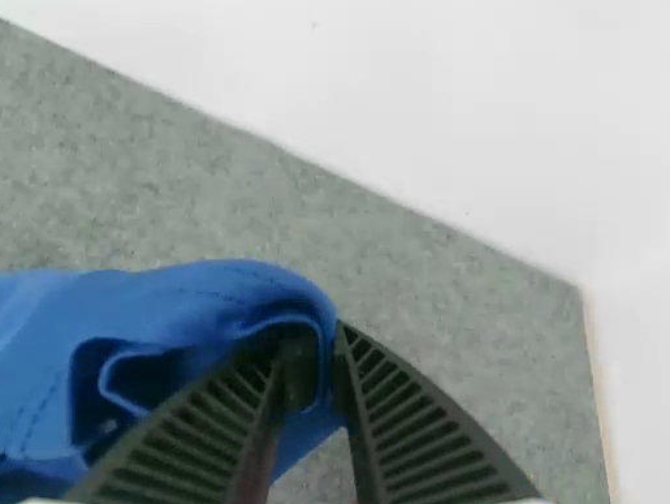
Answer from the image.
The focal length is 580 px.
> How far is pixel 338,267 from where the picture was taken?
Roughly 0.512 m from the viewpoint.
> Give me the depth of pixel 238,229.
0.480 m, roughly.
> Compute the norm of the vector from pixel 328,278 to pixel 338,267.
~0.017 m
> distance camera pixel 549,81
It's 0.453 m away.
> How far from the camera would you say pixel 1,265 is?
Pixel 1,265 sits about 0.382 m away.
> How far does pixel 523,201 sit from pixel 661,201?
Roughly 0.127 m.
